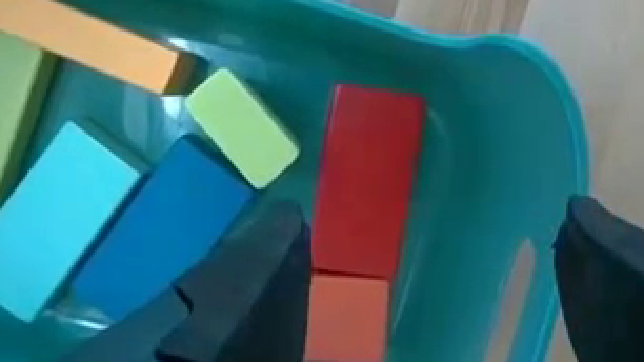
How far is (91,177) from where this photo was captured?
0.723ft

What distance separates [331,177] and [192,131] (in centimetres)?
5.1

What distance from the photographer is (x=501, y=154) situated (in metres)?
0.20

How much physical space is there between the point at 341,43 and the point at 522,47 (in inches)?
2.92

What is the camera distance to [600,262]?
0.09 metres

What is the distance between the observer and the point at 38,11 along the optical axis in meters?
0.20

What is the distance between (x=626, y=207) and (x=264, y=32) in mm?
143

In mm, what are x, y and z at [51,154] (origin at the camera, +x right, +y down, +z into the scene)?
(-84, -9, 219)

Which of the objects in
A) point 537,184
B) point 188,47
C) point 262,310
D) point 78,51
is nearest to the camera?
point 262,310

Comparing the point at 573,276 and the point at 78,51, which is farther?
the point at 78,51

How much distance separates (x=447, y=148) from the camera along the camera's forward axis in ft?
0.76

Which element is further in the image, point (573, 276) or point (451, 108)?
point (451, 108)

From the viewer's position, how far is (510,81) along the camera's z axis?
17.3 centimetres

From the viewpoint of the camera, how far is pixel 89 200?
0.727ft

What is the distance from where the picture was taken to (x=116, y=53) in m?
0.20

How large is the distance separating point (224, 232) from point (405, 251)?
6.2 centimetres

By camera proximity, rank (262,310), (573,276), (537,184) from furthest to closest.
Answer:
(537,184), (573,276), (262,310)

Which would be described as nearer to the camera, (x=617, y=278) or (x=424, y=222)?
(x=617, y=278)

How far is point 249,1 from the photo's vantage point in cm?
19.4

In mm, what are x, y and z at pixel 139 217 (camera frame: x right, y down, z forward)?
(-57, 11, 223)

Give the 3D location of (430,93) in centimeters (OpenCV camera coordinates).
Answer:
(3.6, -2.9, 22.5)

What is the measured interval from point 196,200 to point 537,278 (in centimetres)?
10.8

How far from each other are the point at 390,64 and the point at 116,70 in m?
0.09
